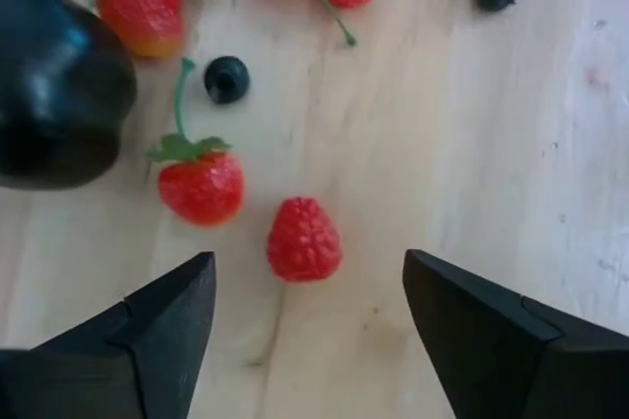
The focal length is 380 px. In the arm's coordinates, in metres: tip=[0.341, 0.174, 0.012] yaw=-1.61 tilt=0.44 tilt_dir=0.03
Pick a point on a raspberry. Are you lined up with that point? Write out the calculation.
Raspberry: pixel (303, 238)
Where the gripper would land: (318, 270)
Gap right in the picture ≈ -0.004 m
Gap up in the picture ≈ 0.010 m
Picture right, in the arm's axes = (cos(yaw), sin(yaw)) = (cos(-1.61), sin(-1.61)) = (-0.039, -0.999)
Picture up, in the arm's axes = (-sin(yaw), cos(yaw)) = (0.999, -0.039)
Move = gap right × picture right + gap up × picture up = -0.004 × (-0.039, -0.999) + 0.010 × (0.999, -0.039) = (0.010, 0.004) m
Target = tip + move = (0.341, 0.174) + (0.010, 0.004) = (0.351, 0.178) m
Distance to move = √(0.010² + 0.004²) = 0.011 m
Lined up (within 0.02 m)? 0.011 < 0.02, so yes
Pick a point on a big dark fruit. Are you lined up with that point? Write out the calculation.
Big dark fruit: pixel (19, 86)
Where the gripper would land: (318, 270)
Gap right in the picture ≈ -0.071 m
Gap up in the picture ≈ 0.044 m
Picture right, in the arm's axes = (cos(yaw), sin(yaw)) = (cos(-1.61), sin(-1.61)) = (-0.039, -0.999)
Picture up, in the arm's axes = (-sin(yaw), cos(yaw)) = (0.999, -0.039)
Move = gap right × picture right + gap up × picture up = -0.071 × (-0.039, -0.999) + 0.044 × (0.999, -0.039) = (0.047, 0.069) m
Target = tip + move = (0.341, 0.174) + (0.047, 0.069) = (0.388, 0.243) m
Distance to move = √(0.047² + 0.069²) = 0.083 m
Lined up (within 0.02 m)? 0.083 ≥ 0.02, so no
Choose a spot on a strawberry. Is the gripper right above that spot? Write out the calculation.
Strawberry: pixel (200, 184)
Where the gripper would land: (318, 270)
Gap right in the picture ≈ -0.036 m
Gap up in the picture ≈ 0.027 m
Picture right, in the arm's axes = (cos(yaw), sin(yaw)) = (cos(-1.61), sin(-1.61)) = (-0.039, -0.999)
Picture up, in the arm's axes = (-sin(yaw), cos(yaw)) = (0.999, -0.039)
Move = gap right × picture right + gap up × picture up = -0.036 × (-0.039, -0.999) + 0.027 × (0.999, -0.039) = (0.028, 0.035) m
Target = tip + move = (0.341, 0.174) + (0.028, 0.035) = (0.369, 0.209) m
Distance to move = √(0.028² + 0.035²) = 0.045 m
Lined up (within 0.02 m)? 0.045 ≥ 0.02, so no
